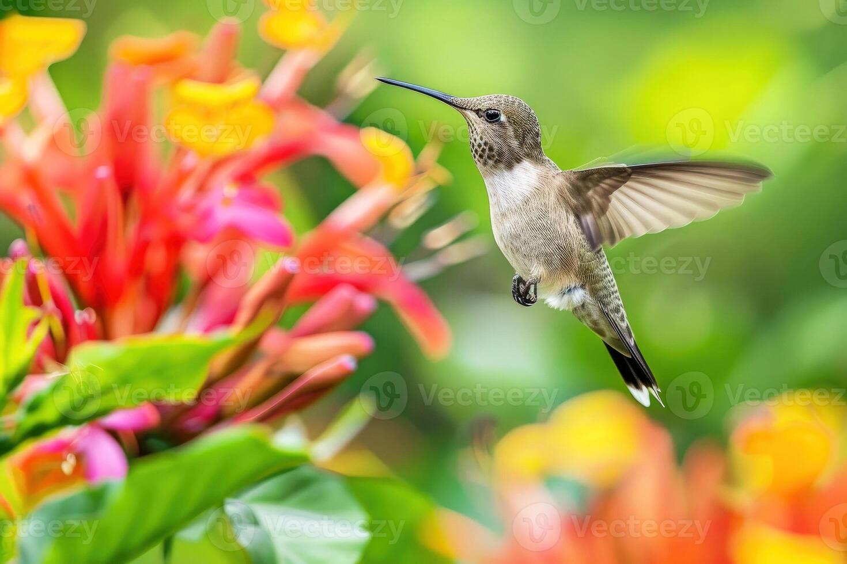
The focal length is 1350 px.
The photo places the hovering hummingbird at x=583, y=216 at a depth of 30.4 centimetres.
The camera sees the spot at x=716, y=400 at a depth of 40.3 centimetres.
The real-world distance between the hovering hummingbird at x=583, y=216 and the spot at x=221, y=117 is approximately 8.6 centimetres.
